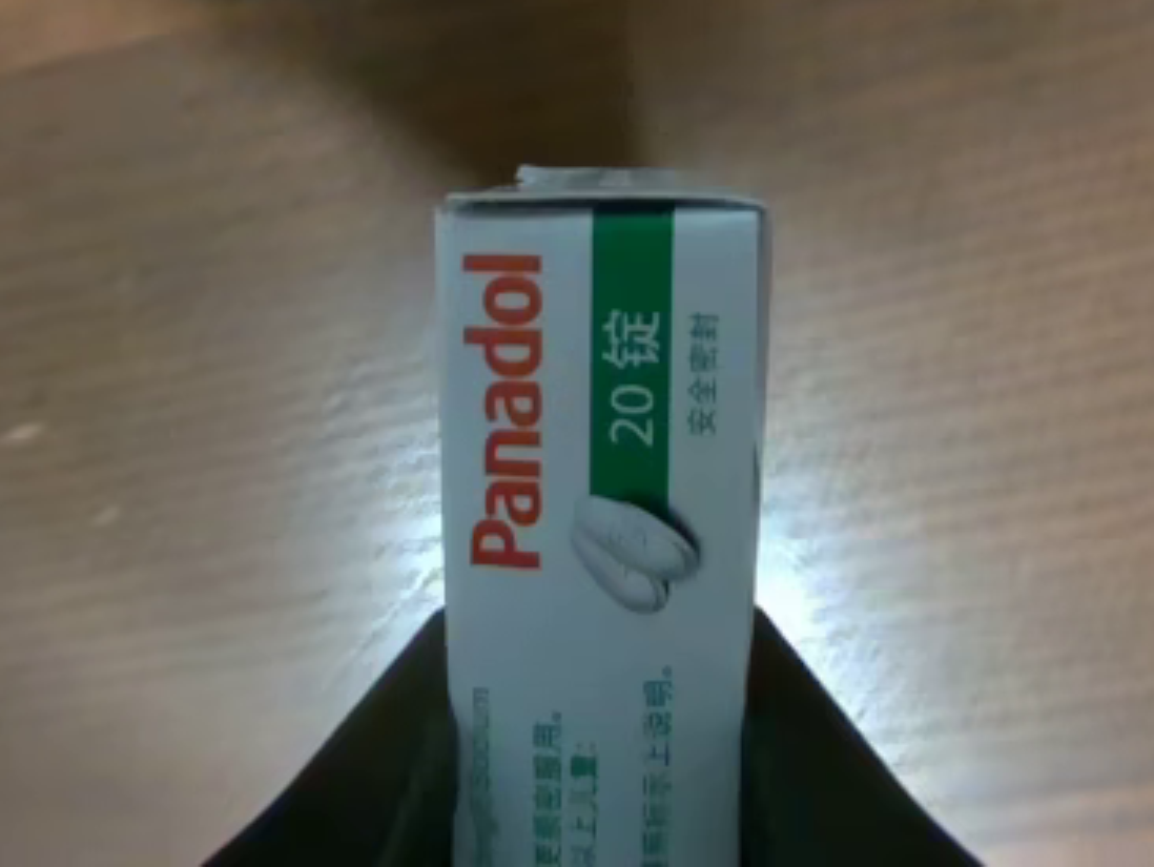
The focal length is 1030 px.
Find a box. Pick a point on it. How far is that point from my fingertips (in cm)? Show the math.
Where the fingertips would meet: pixel (571, 663), depth ≈ 9.5 cm
Box: pixel (606, 266), depth ≈ 6.8 cm
Ahead = object depth − fingertip depth = 6.8 − 9.5 = -2.7 cm
Right of the fingertips ≈ 0.3 cm
Down from the fingertips ≈ -3.6 cm
Distance = √(ahead² + right² + down²) = √((-2.7)² + 0.3² + (-3.6)²) = 4.5 cm
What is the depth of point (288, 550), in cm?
16.2
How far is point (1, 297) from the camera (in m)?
0.15
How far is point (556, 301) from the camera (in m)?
0.07
